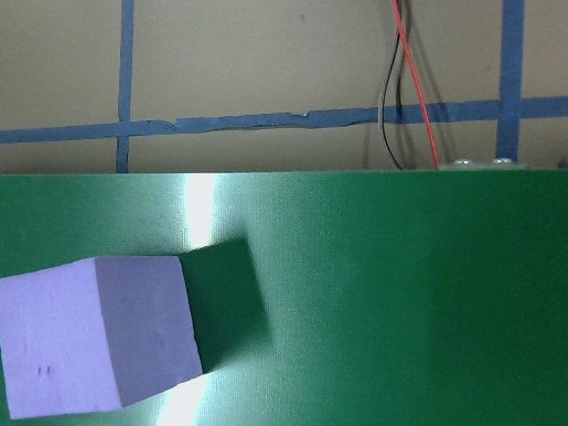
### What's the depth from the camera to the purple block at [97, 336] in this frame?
19.6 centimetres.

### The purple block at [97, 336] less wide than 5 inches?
Yes.

